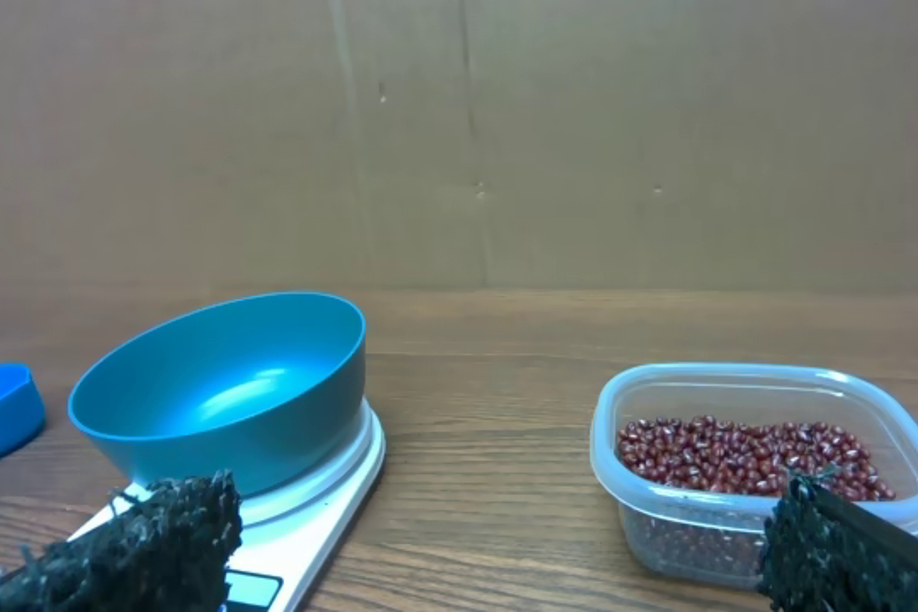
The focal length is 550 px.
> If I add a logo on one half, which half makes it overlap the scale seen at 298,517, left or right?
left
> Should a rope on the scale seen at 298,517 be pulled rightwards to centre it in the frame?
yes
> Which thirds line would the bowl seen at 230,391 have to cross the centre of the frame to reach: left or right?
right
